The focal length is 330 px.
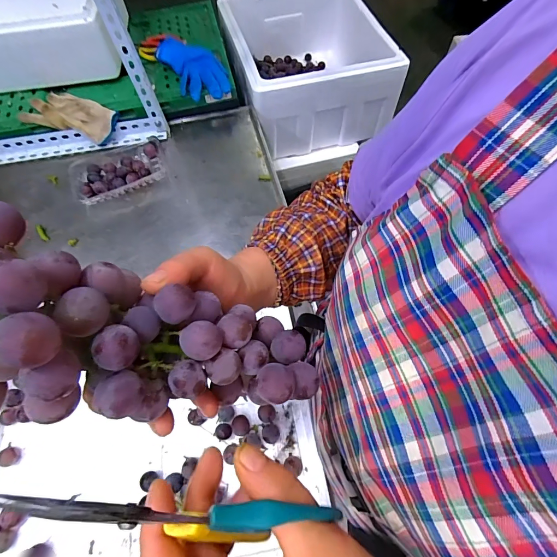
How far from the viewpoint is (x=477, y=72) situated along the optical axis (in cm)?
18.0

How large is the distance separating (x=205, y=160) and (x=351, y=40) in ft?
2.15

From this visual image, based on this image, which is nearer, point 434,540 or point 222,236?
point 434,540

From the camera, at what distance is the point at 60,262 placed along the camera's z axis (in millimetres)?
158

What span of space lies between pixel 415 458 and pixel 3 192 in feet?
2.77

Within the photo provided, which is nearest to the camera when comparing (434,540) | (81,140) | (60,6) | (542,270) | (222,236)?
(542,270)

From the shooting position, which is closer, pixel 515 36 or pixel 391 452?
pixel 515 36

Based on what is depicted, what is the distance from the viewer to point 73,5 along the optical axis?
0.81 meters

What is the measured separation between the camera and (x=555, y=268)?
0.15 meters

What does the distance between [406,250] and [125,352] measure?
0.17 meters

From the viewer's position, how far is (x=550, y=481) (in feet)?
0.47

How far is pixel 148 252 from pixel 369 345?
0.48m

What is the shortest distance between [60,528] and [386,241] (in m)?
0.51

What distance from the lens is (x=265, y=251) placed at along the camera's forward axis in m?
0.31

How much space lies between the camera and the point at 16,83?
725 mm

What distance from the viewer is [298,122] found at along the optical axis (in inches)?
31.40

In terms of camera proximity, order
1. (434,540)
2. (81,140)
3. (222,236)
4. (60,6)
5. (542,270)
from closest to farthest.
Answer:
(542,270)
(434,540)
(222,236)
(81,140)
(60,6)

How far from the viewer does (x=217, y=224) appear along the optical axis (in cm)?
61.5

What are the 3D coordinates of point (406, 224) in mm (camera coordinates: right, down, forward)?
(80, -34, 208)

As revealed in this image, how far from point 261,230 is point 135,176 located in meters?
0.43

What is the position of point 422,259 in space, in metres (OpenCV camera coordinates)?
(0.085, -0.011, 0.196)

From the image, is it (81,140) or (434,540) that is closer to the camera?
(434,540)

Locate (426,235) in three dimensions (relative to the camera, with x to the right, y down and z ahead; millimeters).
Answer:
(88, -26, 198)
